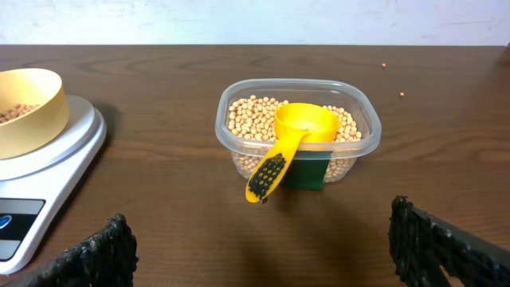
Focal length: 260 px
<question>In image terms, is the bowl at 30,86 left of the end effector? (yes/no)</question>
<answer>Yes</answer>
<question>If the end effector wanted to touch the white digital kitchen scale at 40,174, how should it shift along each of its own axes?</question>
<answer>Left by 21.9 cm; down by 6.9 cm; forward by 15.2 cm</answer>
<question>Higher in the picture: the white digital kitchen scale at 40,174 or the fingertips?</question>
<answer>The white digital kitchen scale at 40,174</answer>
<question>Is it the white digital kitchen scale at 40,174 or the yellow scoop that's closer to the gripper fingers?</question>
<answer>Nearer: the yellow scoop</answer>
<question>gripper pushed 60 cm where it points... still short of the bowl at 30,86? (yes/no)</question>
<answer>No</answer>
